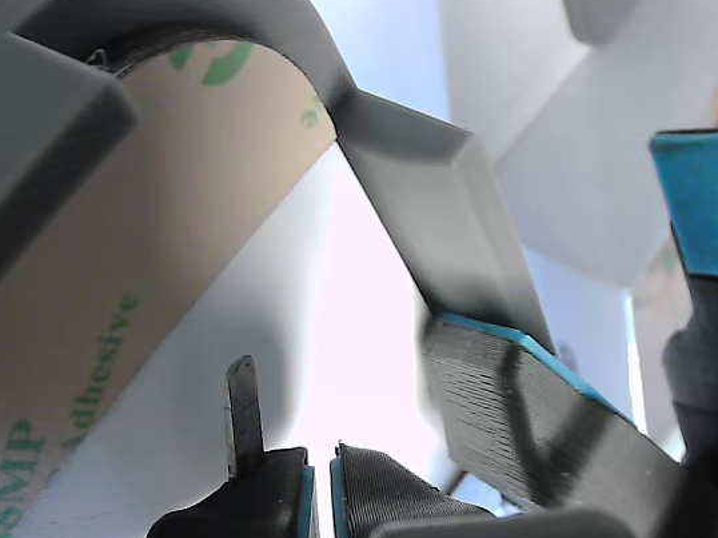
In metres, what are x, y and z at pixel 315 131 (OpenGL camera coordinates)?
(-0.005, 0.017, -0.114)

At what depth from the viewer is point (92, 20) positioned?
0.298ft

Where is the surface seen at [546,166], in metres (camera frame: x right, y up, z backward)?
(0.069, 0.038, -0.334)

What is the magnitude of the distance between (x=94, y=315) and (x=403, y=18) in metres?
0.192

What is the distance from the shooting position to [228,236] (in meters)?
0.111

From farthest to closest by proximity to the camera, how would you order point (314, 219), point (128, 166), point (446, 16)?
point (446, 16) → point (314, 219) → point (128, 166)

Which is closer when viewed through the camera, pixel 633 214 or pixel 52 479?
pixel 52 479

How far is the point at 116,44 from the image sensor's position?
0.308 ft

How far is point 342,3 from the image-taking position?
24.7 cm

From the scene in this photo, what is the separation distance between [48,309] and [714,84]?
0.303 meters

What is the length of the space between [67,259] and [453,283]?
67mm

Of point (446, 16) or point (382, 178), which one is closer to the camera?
point (382, 178)

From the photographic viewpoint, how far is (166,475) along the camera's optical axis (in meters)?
0.121

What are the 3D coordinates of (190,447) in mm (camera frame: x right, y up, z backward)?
(-23, -24, -122)

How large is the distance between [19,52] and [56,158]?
1.7cm

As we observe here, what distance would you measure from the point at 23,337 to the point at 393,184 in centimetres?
5.5

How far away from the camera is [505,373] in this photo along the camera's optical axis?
0.432 feet

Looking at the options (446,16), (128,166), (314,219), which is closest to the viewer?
(128,166)

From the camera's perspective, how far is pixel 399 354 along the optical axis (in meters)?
0.151

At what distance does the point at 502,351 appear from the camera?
13.2cm

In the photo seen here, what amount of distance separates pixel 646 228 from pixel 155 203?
24.2 cm

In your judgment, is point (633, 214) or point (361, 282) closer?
point (361, 282)

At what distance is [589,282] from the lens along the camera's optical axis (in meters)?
0.307
